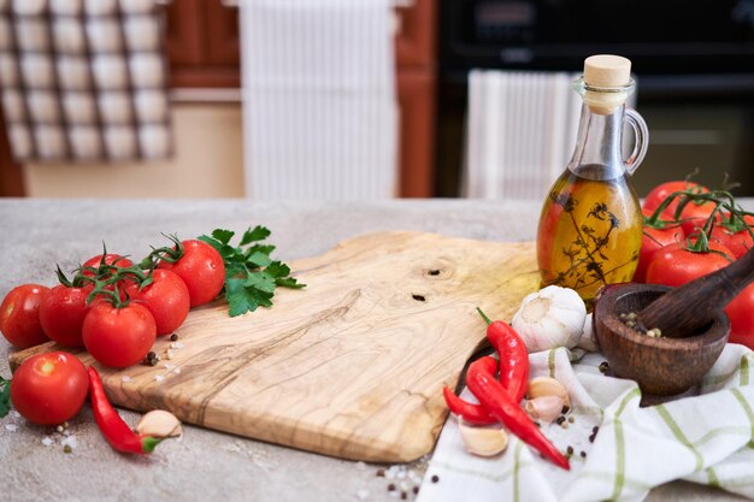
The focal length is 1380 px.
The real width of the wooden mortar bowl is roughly 9.4 centimetres.
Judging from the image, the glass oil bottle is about 20.2 centimetres long.
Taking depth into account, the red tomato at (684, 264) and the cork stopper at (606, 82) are 16.0 centimetres apart.
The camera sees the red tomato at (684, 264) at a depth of 111.2 centimetres.
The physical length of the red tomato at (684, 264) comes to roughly 7.0 centimetres.
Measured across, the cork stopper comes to 3.6 centimetres.
